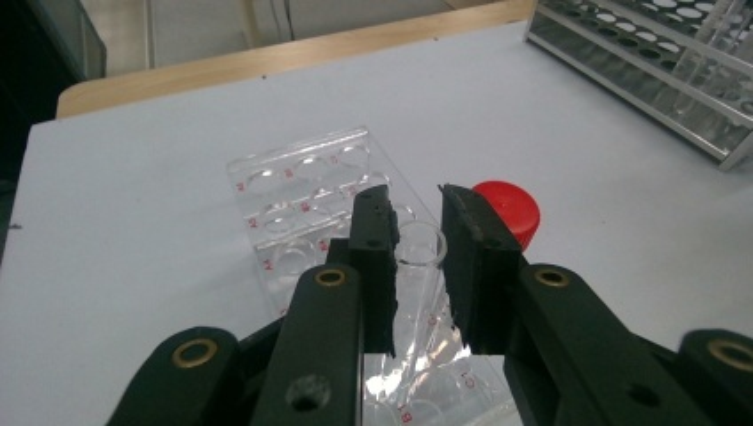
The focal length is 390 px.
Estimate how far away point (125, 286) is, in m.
0.229
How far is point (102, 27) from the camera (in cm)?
199.1
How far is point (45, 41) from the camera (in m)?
1.072
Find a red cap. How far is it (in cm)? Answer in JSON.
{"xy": [510, 208], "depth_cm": 8.8}
